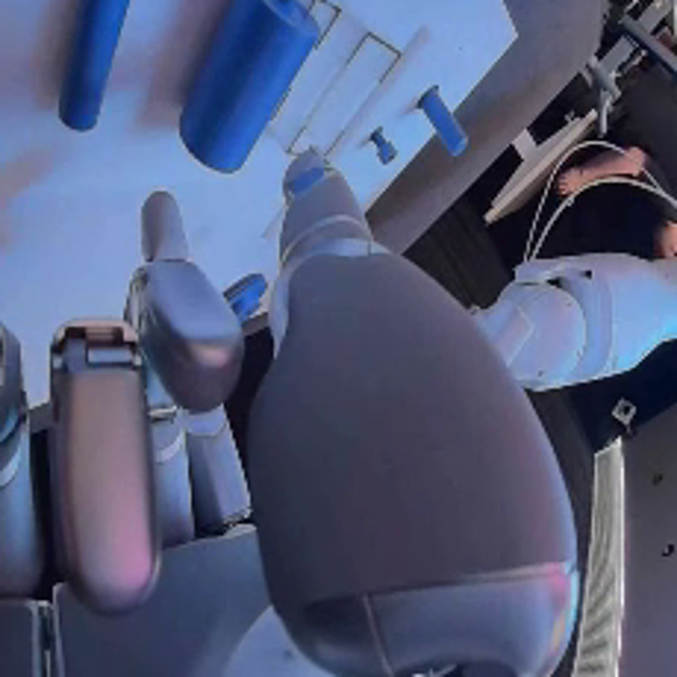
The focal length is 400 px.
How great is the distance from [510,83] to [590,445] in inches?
117.43

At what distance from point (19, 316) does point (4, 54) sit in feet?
0.472

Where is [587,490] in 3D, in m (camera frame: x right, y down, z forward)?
(1.687, 0.813, 2.370)

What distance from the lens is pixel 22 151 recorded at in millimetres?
107

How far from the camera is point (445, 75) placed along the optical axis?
28.7 cm

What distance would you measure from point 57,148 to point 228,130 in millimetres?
69

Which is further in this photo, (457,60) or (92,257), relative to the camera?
(457,60)

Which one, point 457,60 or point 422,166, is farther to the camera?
point 422,166

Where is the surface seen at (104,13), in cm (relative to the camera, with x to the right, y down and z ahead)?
(-6.1, -7.2, 8.0)

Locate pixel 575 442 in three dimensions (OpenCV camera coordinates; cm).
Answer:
(161.6, 57.2, 245.3)

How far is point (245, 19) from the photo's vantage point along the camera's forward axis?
11.2cm

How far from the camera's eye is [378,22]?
0.612ft

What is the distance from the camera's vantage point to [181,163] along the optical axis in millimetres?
178

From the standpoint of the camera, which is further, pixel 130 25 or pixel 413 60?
pixel 413 60

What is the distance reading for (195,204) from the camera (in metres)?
0.217

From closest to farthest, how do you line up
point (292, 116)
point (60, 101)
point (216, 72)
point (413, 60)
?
point (60, 101) < point (216, 72) < point (292, 116) < point (413, 60)

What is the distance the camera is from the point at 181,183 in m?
0.192

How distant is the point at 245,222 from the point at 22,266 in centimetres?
15.8

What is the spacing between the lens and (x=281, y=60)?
12.2 centimetres

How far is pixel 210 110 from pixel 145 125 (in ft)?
0.116

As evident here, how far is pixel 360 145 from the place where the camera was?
282 millimetres

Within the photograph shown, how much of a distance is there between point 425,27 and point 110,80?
19.1cm

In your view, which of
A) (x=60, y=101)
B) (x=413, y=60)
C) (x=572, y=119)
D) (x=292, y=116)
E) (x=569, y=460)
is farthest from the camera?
(x=569, y=460)
